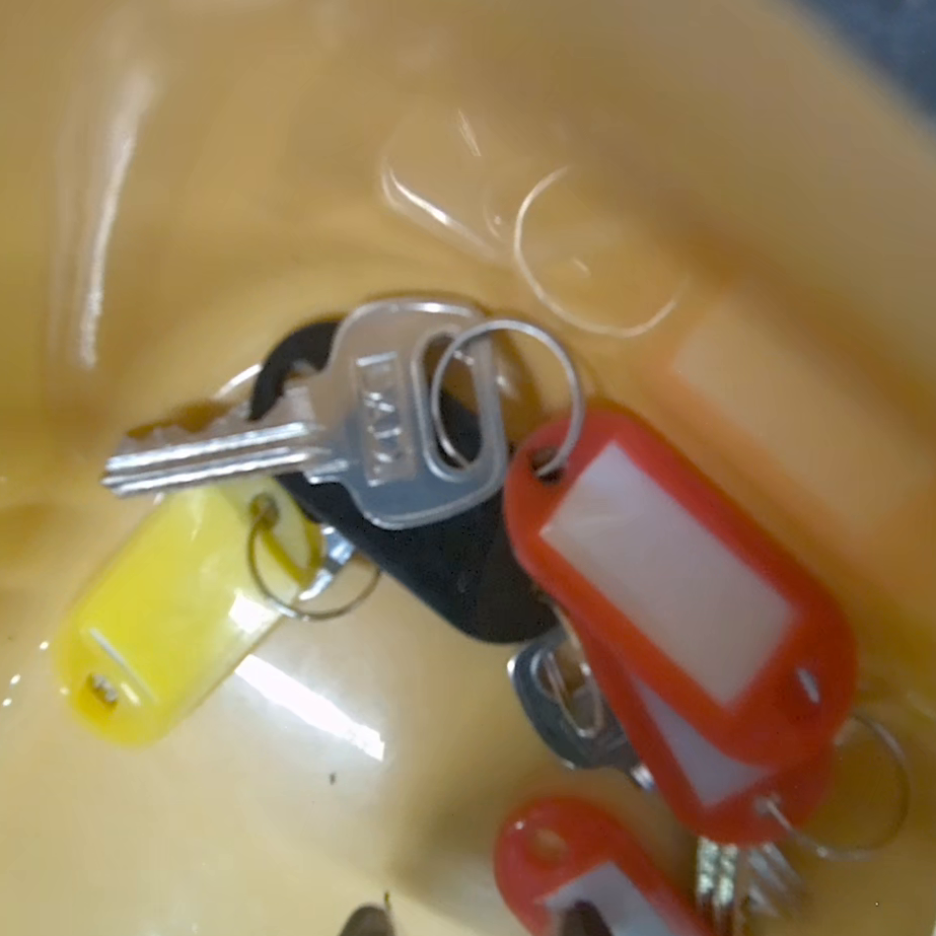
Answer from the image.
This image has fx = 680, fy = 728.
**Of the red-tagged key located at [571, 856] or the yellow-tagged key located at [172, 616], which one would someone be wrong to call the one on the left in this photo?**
the red-tagged key

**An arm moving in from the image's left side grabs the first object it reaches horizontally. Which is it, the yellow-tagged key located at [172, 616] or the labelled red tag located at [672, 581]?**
the yellow-tagged key

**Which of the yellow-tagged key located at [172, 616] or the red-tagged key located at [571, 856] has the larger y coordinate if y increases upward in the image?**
the yellow-tagged key

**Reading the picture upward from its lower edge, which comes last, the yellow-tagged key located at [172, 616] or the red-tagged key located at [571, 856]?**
the yellow-tagged key

